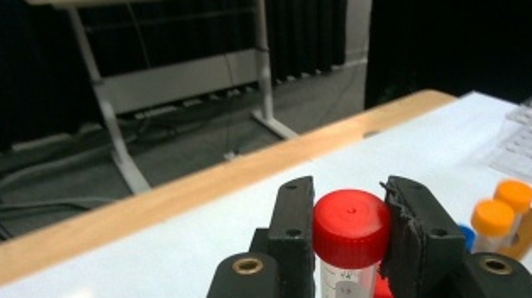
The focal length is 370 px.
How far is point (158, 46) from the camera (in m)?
1.832
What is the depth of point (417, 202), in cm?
8.7
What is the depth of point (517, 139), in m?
0.447
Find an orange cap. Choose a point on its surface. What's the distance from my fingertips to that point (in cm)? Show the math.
Where the fingertips would meet: pixel (346, 221), depth ≈ 11.4 cm
Orange cap: pixel (493, 214), depth ≈ 20.0 cm
Forward = object depth - fingertip depth = 20.0 - 11.4 = 8.6 cm
Right of the fingertips ≈ 8.8 cm
Down from the fingertips ≈ 0.2 cm
Straight-line distance = √(forward² + right² + down²) = √(8.6² + 8.8² + 0.2²) = 12.3 cm
